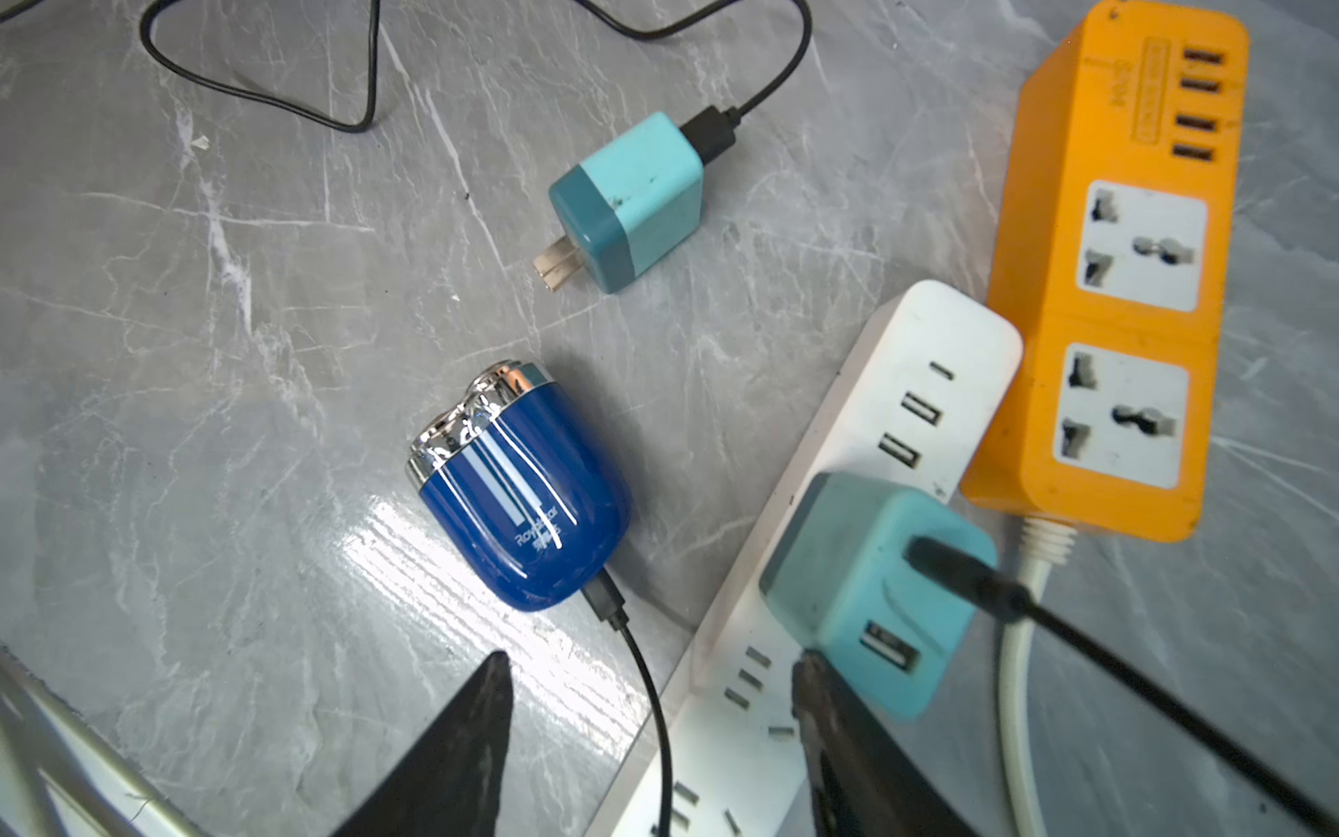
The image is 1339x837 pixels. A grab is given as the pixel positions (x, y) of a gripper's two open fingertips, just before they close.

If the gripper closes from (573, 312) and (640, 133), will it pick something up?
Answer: Yes

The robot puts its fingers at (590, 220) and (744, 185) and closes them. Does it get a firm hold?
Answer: No

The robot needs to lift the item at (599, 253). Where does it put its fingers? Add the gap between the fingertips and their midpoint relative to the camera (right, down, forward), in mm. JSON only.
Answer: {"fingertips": [[539, 278], [734, 180]], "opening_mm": 79, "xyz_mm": [-7, -62, 173]}

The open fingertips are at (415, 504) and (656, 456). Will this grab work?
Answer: Yes

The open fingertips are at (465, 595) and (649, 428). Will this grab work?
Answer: Yes

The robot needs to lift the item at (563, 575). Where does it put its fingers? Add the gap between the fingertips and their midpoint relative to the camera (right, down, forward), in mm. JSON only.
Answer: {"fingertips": [[455, 561], [622, 409]], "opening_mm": 77, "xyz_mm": [-41, 25, 167]}

